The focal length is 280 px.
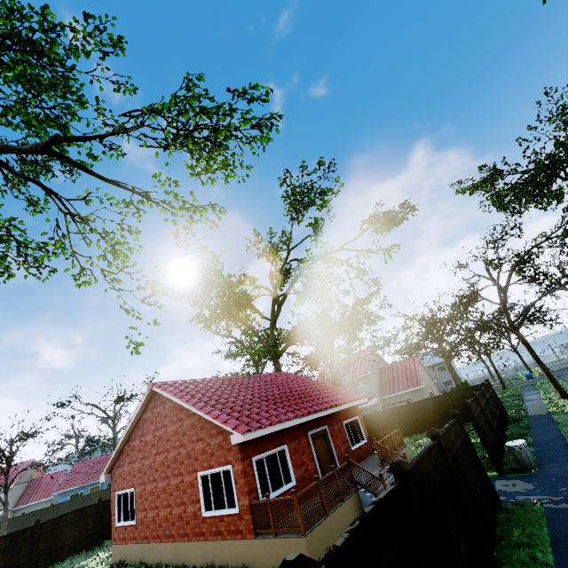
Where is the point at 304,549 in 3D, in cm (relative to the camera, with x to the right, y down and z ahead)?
(57, 731, 781)

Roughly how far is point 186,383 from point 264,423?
5443mm

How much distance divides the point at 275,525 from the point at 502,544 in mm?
5819

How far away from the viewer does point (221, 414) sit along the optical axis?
1070 centimetres

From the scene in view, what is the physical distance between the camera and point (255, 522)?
357 inches

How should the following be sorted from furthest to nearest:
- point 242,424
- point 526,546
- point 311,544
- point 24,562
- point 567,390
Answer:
point 567,390, point 24,562, point 242,424, point 311,544, point 526,546

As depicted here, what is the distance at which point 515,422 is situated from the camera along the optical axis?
1720 cm

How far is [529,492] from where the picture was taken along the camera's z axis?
337 inches

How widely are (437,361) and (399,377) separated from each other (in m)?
34.5

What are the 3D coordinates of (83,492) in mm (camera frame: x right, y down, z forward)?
(-29311, 30480, 41594)

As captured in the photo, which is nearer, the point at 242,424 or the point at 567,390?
the point at 242,424

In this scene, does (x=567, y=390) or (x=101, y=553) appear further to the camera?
(x=567, y=390)

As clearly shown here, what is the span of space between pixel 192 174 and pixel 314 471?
49.6 feet

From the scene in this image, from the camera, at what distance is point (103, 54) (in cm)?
1527

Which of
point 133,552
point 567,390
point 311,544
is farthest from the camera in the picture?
point 567,390

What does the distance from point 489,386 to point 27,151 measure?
28.6m

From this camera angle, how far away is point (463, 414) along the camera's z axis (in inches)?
829

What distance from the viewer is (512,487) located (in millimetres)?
9117

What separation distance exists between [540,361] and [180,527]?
85.3 feet

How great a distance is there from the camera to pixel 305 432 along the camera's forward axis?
42.3 ft

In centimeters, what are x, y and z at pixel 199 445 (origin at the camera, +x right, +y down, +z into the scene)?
(-334, 635, 1120)

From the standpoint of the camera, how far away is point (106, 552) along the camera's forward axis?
50.6 ft

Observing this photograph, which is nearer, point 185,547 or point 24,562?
point 185,547
